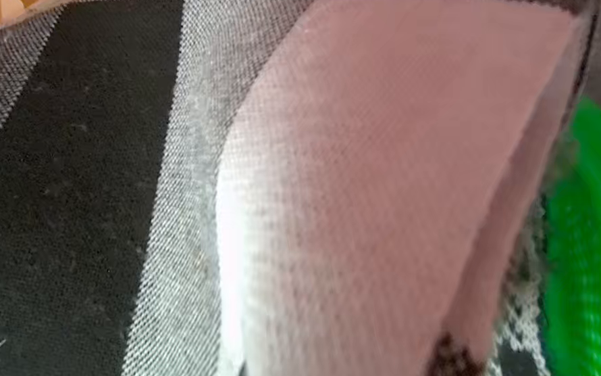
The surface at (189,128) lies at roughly 17 centimeters from the camera.
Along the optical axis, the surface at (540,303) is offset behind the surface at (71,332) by 3 centimeters.
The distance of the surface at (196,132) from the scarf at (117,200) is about 5 centimeters.
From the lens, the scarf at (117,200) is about 19 centimeters away.
